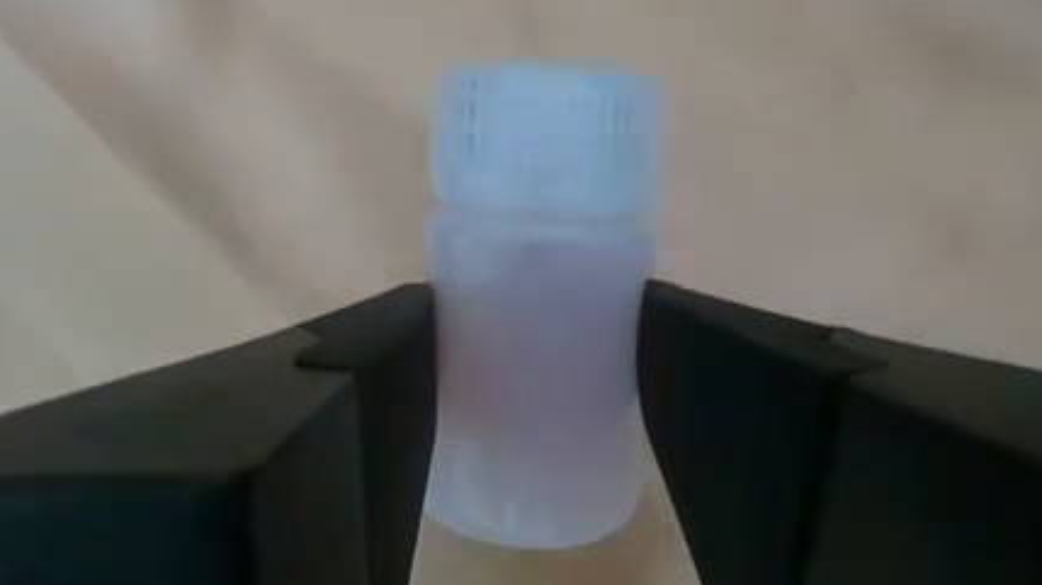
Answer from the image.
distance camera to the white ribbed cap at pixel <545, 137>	89 mm
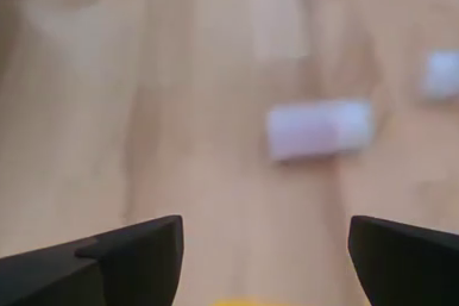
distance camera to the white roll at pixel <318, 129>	230 mm
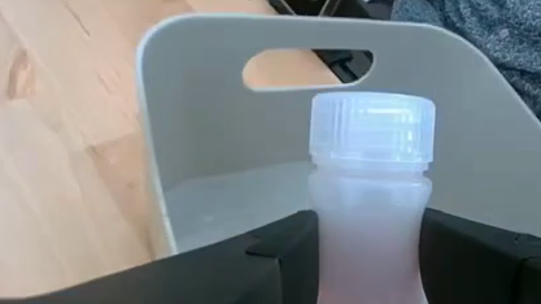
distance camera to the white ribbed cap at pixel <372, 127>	92 mm
